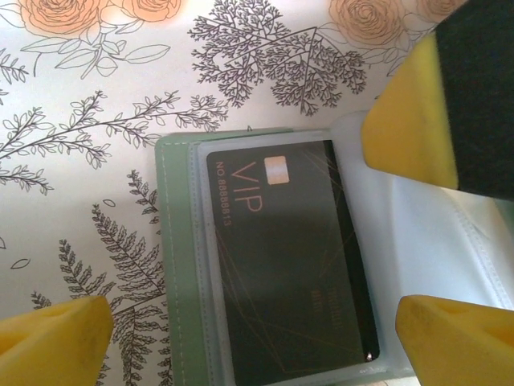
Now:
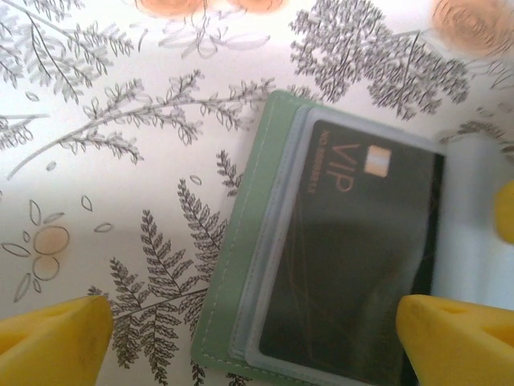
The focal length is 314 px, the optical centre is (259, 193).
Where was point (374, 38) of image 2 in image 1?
[274, 37]
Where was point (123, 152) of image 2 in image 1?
[31, 184]
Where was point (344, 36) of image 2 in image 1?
[244, 38]
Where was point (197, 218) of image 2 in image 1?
[115, 240]
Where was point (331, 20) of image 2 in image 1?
[230, 23]
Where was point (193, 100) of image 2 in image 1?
[98, 123]
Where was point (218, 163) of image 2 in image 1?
[130, 183]
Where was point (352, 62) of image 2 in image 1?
[253, 64]
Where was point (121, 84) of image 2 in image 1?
[20, 114]
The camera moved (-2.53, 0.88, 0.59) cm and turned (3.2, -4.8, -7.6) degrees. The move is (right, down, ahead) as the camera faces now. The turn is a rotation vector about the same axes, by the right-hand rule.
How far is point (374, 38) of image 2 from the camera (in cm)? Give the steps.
In image 1: (274, 37)
Lens distortion: small
Without the rotation = (274, 37) rotated by (-3.2, 4.8, 7.6) degrees = (319, 62)
Shift in x = 319 − 374 = -55 px
Pixels from centre = 319 − 259 = 60 px
Depth = (focal length × move right − pixels from centre × move ahead) ÷ shift = (314 × (-2.53) − 60 × 0.59) ÷ (-55) = (-794.42 − 35.4) ÷ (-55) = -829.82 ÷ (-55) = 15.1 cm
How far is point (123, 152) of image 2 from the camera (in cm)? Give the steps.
In image 1: (31, 184)
Lens distortion: small
Without the rotation = (31, 184) rotated by (-3.2, 4.8, 7.6) degrees = (71, 175)
Shift in x = 71 − 123 = -52 px
Pixels from centre = 71 − 259 = -188 px
Depth = (focal length × move right − pixels from centre × move ahead) ÷ shift = (314 × (-2.53) − (-188) × 0.59) ÷ (-52) = (-794.42 − (-110.92)) ÷ (-52) = -683.5 ÷ (-52) = 13.1 cm
